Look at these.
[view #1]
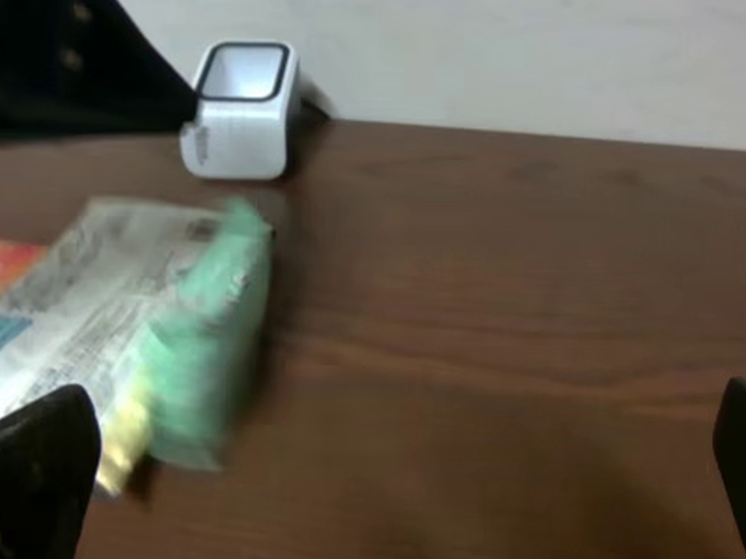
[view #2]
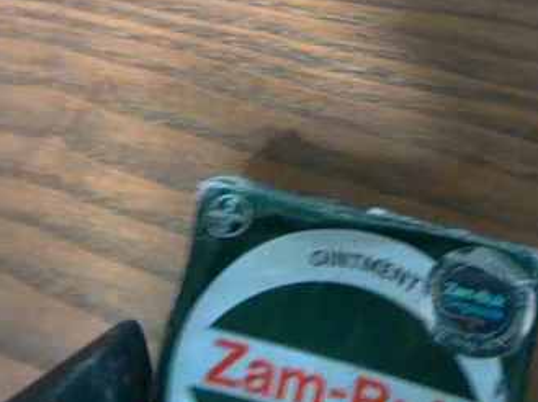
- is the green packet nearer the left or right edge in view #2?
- Right
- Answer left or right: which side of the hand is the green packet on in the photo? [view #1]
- Left
